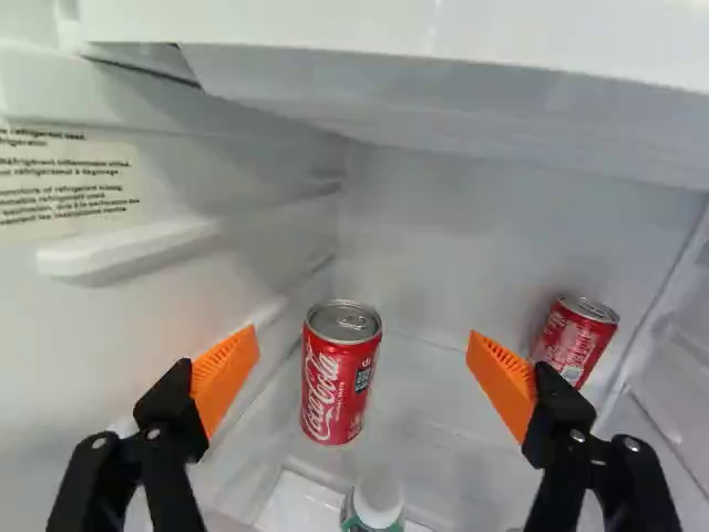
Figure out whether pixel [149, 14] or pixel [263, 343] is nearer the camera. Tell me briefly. pixel [149, 14]
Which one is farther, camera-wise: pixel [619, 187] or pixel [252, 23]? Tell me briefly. That's pixel [619, 187].
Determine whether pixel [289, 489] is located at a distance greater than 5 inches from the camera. yes
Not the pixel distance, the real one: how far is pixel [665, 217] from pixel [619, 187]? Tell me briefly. ~2.1 inches
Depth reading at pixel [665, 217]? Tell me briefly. 10.0 inches, roughly.
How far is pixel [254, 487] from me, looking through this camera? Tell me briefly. Maybe 10.5 inches.
